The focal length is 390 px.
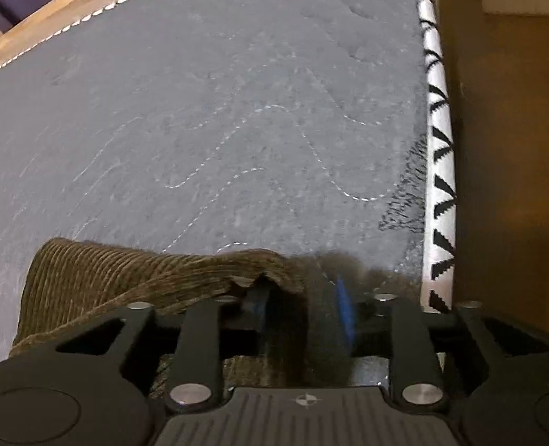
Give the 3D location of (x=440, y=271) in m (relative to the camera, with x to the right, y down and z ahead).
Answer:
(0.077, 0.024, 0.173)

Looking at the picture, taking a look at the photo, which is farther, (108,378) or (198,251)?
(198,251)

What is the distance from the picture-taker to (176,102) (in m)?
0.315

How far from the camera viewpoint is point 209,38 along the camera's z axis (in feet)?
1.097

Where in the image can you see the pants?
(100,282)

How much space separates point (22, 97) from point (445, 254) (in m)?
0.640

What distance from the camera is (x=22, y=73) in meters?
0.586

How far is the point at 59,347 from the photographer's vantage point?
74mm

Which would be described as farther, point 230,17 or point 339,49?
point 230,17

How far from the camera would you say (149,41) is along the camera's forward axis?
1.262 feet

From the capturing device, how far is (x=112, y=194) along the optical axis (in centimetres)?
30.4

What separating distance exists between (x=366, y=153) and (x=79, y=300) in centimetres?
20.7

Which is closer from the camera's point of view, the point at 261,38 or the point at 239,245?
the point at 239,245

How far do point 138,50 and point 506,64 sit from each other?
733mm

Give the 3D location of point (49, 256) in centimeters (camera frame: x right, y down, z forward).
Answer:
(-16.5, 2.7, 25.6)

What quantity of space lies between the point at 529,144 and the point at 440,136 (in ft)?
1.877

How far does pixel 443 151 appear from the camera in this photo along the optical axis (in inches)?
7.64

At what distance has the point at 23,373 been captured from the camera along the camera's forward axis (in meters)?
0.059
